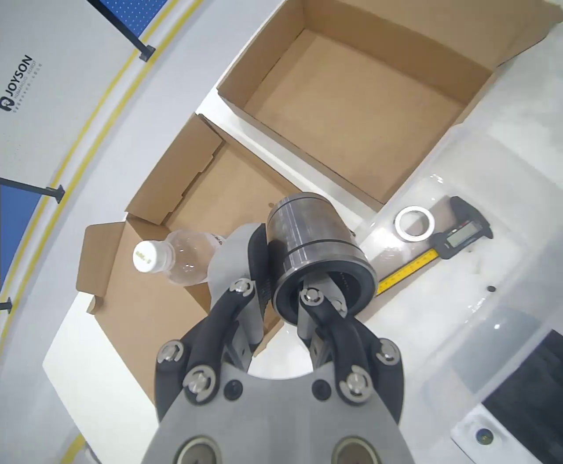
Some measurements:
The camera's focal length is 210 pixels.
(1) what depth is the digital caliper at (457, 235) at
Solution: roughly 26.4 centimeters
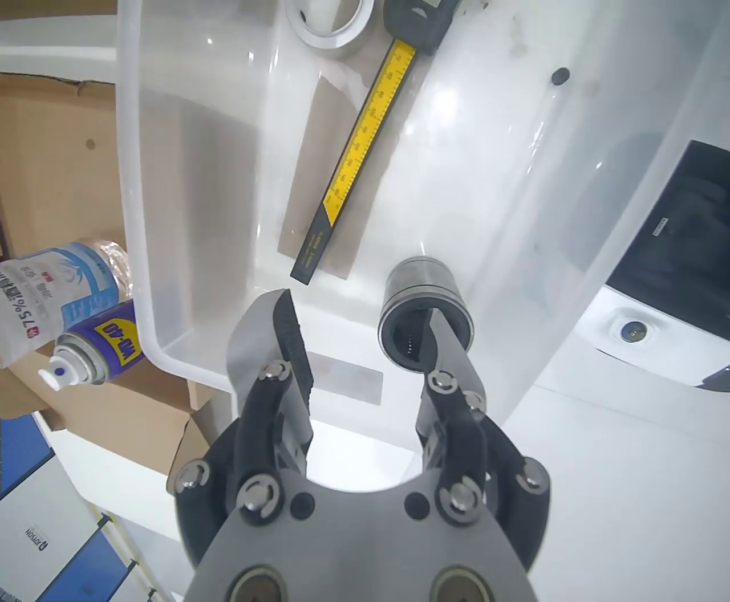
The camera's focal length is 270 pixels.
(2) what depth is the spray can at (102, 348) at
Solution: roughly 16.9 centimeters
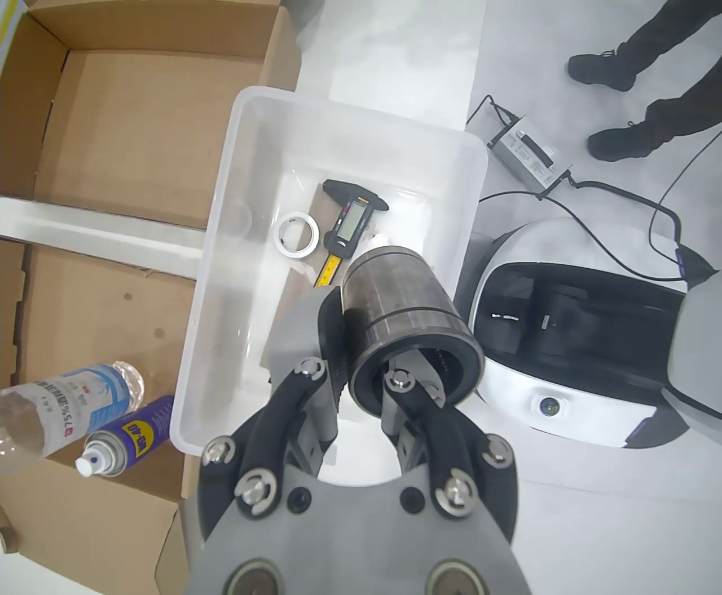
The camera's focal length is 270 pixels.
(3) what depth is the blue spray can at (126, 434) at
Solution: roughly 22.6 centimeters
